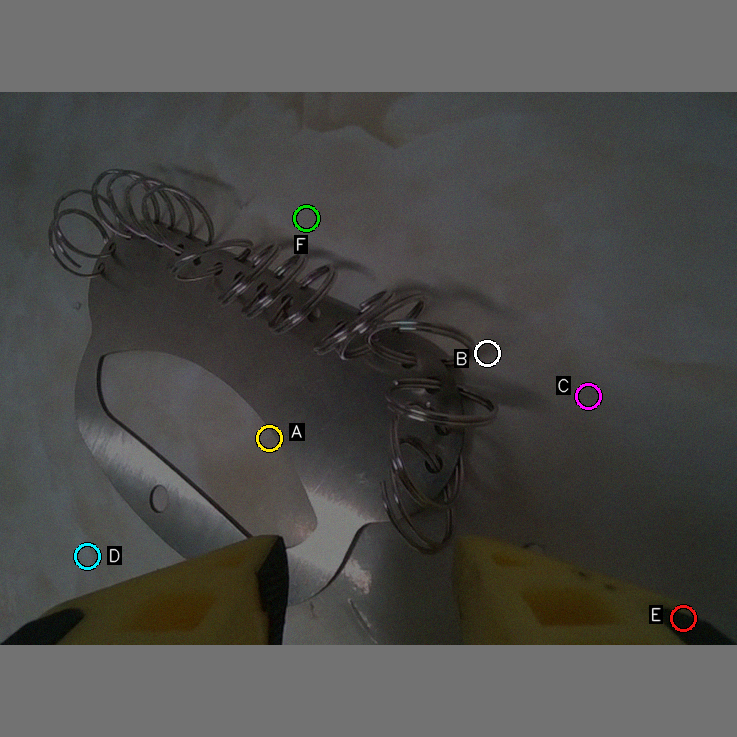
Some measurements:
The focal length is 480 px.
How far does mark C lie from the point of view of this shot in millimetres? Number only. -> 94
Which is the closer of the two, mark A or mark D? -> mark A
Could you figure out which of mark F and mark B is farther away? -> mark F
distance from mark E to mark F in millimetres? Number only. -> 120
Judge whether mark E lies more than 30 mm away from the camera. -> Yes
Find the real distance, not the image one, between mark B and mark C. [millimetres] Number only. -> 22
